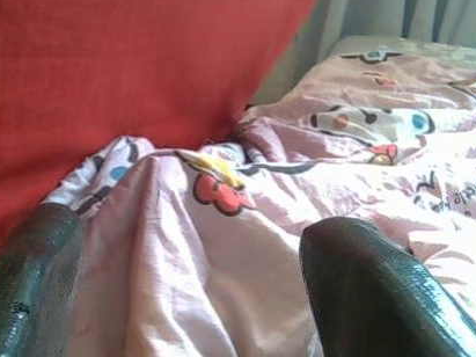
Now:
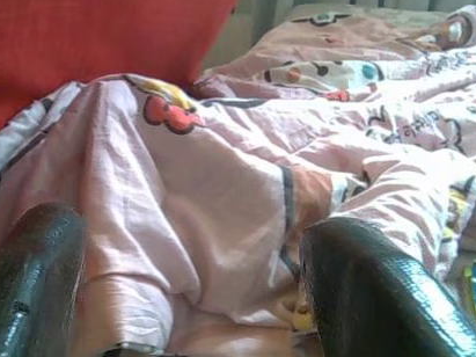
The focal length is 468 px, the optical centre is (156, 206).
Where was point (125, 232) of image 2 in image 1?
[172, 323]
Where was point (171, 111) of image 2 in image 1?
[221, 192]
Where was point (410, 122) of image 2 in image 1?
[461, 189]
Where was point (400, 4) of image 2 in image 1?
[456, 37]
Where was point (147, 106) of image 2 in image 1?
[197, 184]
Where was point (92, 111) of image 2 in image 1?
[144, 190]
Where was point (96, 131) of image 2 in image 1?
[148, 214]
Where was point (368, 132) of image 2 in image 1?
[416, 199]
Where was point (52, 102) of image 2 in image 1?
[103, 160]
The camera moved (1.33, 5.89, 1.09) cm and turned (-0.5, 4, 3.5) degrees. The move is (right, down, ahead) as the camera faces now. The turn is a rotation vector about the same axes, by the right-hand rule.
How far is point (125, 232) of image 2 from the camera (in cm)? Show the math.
In image 1: (172, 323)
Lens distortion: small
Corrected for the turn = (172, 323) rotated by (0.5, -4, -3.5) degrees = (146, 318)
Shift in y = 318 - 232 = 86 px
Pixels from centre = 318 - 206 = 112 px
Depth = (focal length * move down - pixels from centre * move ahead) / shift = (468 * 5.89 - 112 * 1.09) / 86 = (2756.52 - 122.08) / 86 = 2634.44 / 86 = 30.6 cm
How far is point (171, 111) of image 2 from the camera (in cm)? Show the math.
In image 1: (221, 192)
Lens distortion: small
Corrected for the turn = (221, 192) rotated by (0.5, -4, -3.5) degrees = (187, 185)
Shift in y = 185 - 111 = 74 px
Pixels from centre = 185 - 206 = -21 px
Depth = (focal length * move down - pixels from centre * move ahead) / shift = (468 * 5.89 - (-21) * 1.09) / 74 = (2756.52 - (-22.89)) / 74 = 2779.41 / 74 = 37.6 cm
